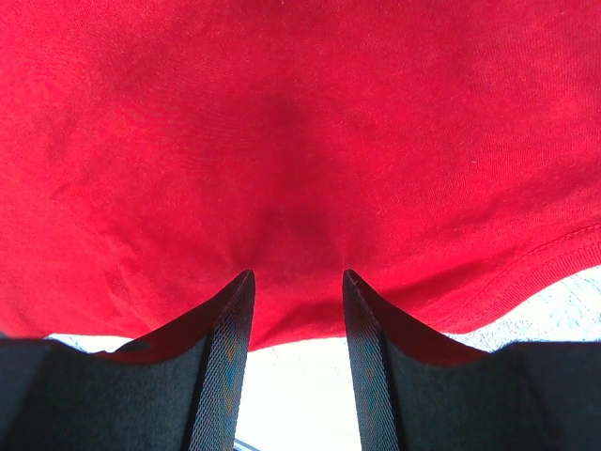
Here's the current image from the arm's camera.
<question>I'd like the distance from the camera to the point at (165, 168). Use inches.</question>
<answer>About 5.5 in.</answer>
<question>Which one is closer up, the point at (578, 166) or the point at (61, 239)?</question>
<answer>That would be the point at (578, 166).</answer>
<question>Give me the range from the camera to the point at (424, 29). Use inches.</question>
<answer>About 3.9 in from the camera.</answer>
<question>Is it more than 4 in from the camera to the point at (211, 241)?</question>
<answer>yes</answer>
